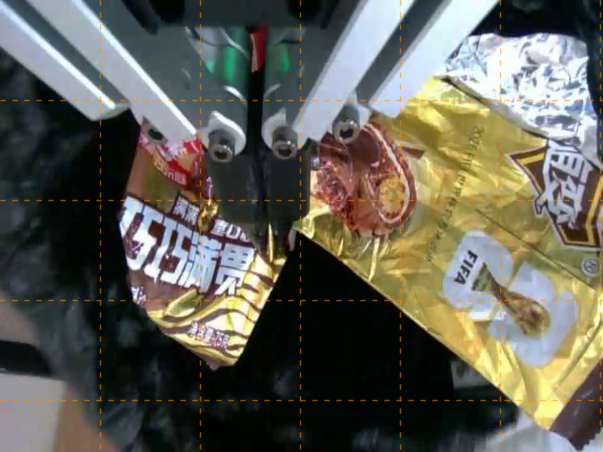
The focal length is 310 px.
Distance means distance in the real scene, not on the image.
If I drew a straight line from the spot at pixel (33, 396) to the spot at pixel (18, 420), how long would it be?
Around 36 mm
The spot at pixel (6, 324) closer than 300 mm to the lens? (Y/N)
N
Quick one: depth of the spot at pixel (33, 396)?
Around 626 mm
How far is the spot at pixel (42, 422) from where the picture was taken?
Around 618 mm
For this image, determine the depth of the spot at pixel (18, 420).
Around 596 mm
